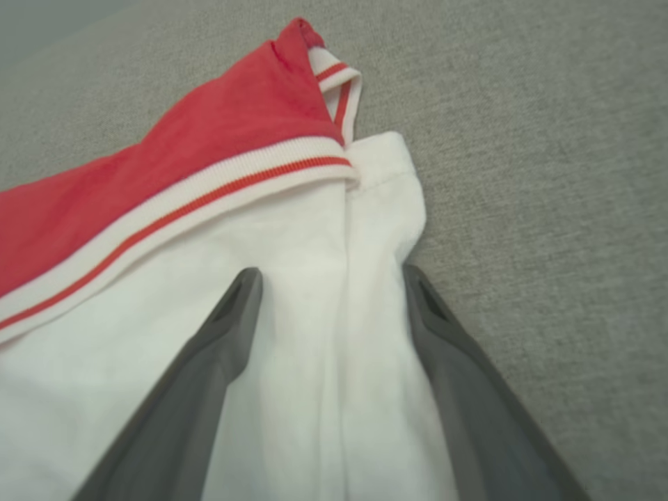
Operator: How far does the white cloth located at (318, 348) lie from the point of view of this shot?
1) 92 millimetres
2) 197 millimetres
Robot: 1
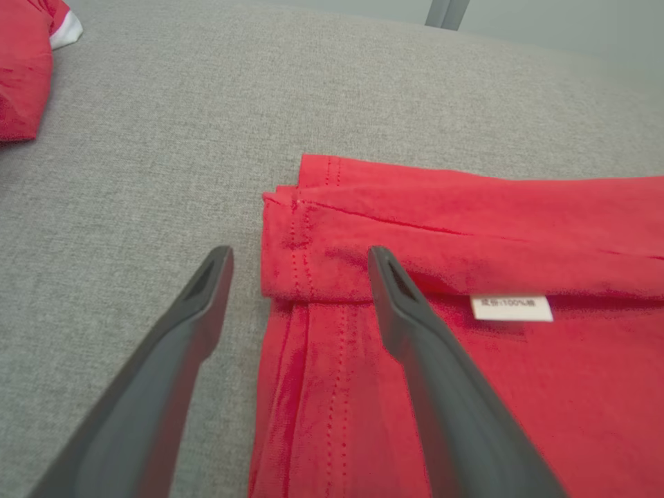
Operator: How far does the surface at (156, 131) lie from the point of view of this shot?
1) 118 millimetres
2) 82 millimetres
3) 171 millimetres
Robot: 3
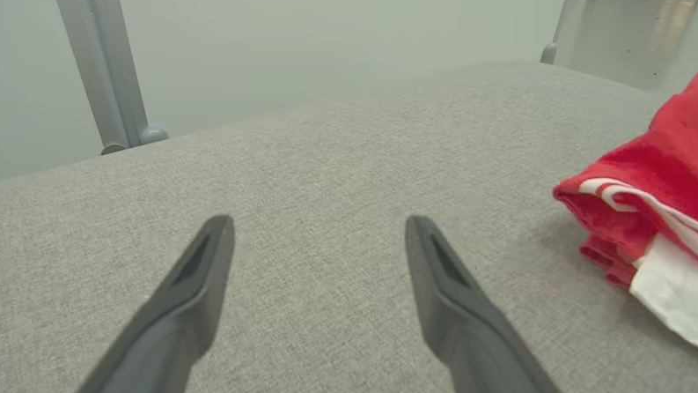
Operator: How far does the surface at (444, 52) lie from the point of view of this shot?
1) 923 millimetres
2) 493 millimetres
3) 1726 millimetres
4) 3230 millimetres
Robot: 1
